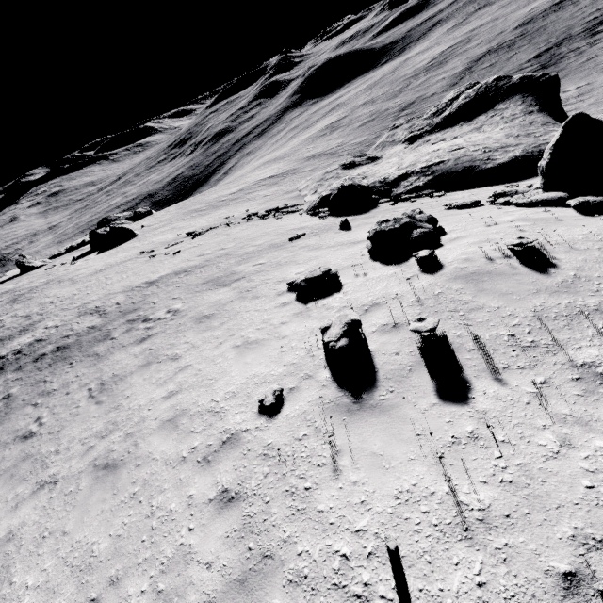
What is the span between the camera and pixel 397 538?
3080 millimetres

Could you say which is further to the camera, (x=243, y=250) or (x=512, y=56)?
(x=512, y=56)

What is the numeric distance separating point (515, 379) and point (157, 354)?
1026 cm

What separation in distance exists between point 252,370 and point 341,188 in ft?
58.7

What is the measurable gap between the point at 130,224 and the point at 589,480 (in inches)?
2820

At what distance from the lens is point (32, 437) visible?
9523mm

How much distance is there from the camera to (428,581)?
2693mm

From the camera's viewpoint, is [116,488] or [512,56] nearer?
[116,488]

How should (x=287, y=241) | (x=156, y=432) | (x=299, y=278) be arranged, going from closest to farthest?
(x=156, y=432) < (x=299, y=278) < (x=287, y=241)

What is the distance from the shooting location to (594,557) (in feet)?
8.14

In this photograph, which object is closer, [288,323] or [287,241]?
[288,323]

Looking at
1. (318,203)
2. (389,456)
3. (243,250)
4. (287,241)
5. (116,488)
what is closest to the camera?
(389,456)

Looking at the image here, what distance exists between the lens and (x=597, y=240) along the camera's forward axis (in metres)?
6.78

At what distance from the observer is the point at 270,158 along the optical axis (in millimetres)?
73312

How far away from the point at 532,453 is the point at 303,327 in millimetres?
5207

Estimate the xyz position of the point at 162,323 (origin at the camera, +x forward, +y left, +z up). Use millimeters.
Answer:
(12727, 5866, -935)

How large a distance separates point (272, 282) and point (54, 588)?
939cm

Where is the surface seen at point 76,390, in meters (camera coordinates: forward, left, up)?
(10.85, 8.09, -3.20)

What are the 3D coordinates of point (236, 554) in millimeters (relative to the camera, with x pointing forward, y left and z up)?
(3762, 817, -3156)

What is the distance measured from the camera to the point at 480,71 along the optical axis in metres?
51.3

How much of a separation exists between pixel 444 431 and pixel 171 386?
6969mm

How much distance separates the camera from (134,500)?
543 centimetres

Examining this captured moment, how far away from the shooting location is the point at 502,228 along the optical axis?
873 cm
